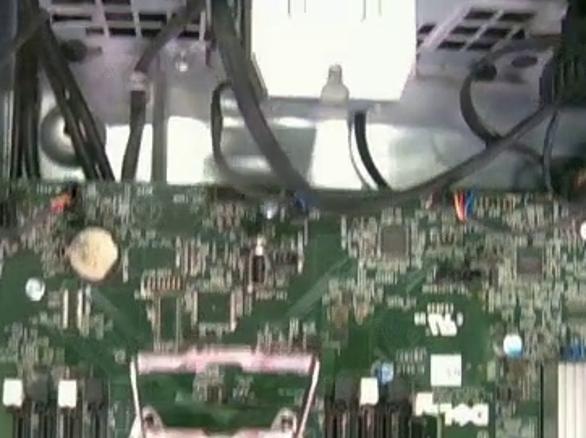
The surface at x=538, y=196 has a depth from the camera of 291 mm.
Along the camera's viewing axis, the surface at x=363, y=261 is 274 mm out.
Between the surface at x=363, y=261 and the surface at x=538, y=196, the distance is 82 mm.
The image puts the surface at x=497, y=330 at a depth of 278 mm.
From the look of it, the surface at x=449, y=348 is 273 mm from the camera.
